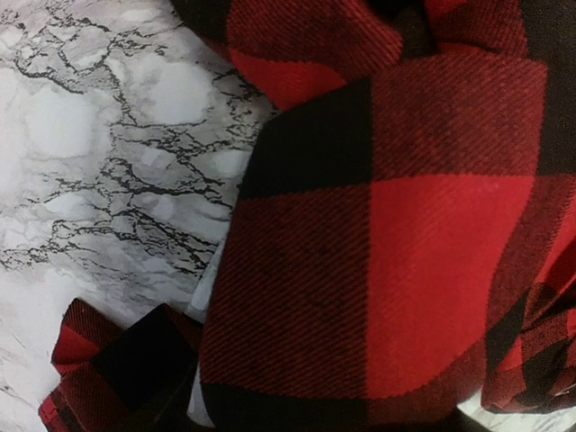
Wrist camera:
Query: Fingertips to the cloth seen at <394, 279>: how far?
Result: 67 mm.
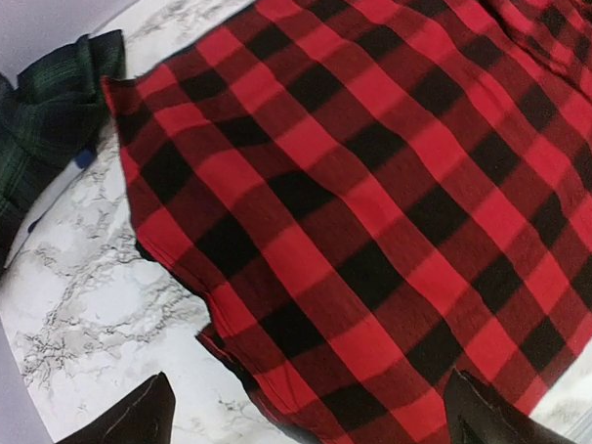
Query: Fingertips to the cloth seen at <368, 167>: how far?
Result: 201 mm.
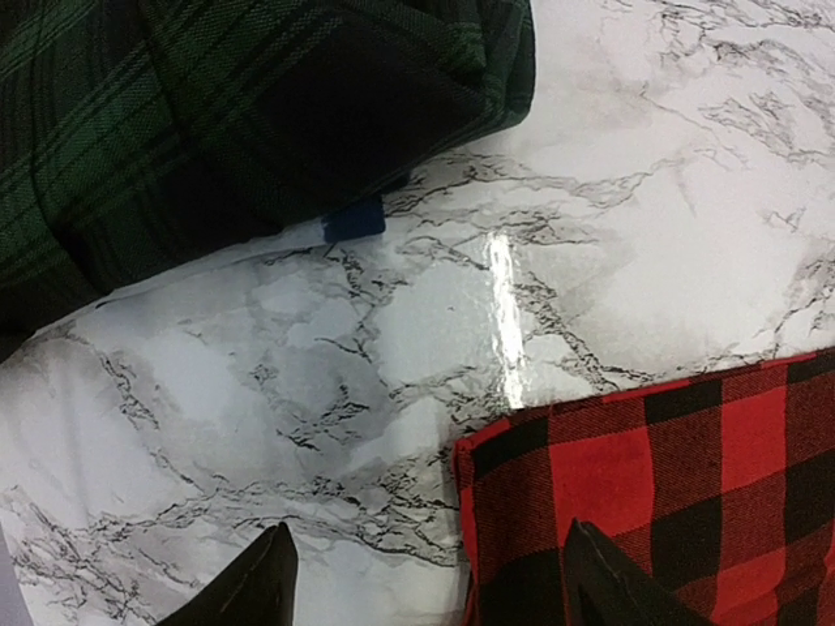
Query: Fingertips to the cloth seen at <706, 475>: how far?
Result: 127 mm.
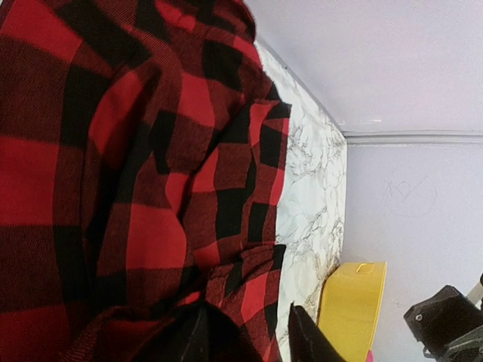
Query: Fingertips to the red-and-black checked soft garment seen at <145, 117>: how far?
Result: 95 mm.
